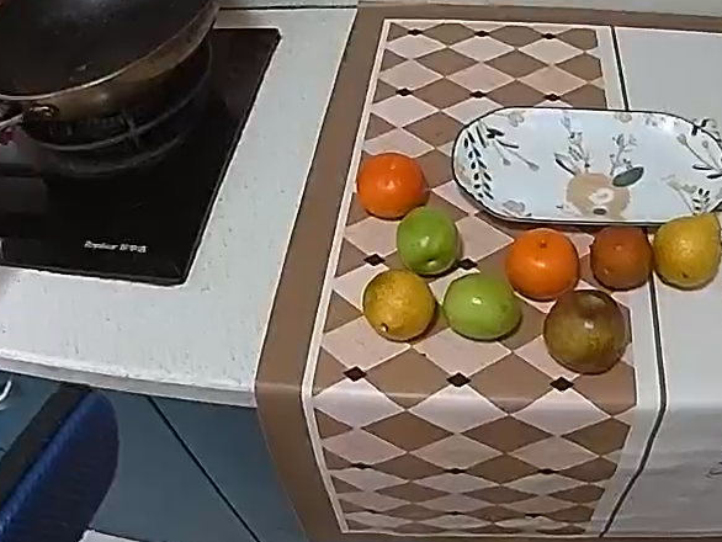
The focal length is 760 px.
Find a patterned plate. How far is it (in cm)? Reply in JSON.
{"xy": [527, 165], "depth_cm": 75.1}
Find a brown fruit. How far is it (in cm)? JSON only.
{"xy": [589, 331], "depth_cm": 56.7}
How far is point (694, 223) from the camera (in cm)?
62.5
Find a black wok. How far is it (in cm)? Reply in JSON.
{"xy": [104, 20], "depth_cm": 84.5}
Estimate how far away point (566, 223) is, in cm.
68.0
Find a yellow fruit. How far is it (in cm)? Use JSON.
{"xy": [685, 243], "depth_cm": 61.8}
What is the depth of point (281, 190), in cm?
75.0
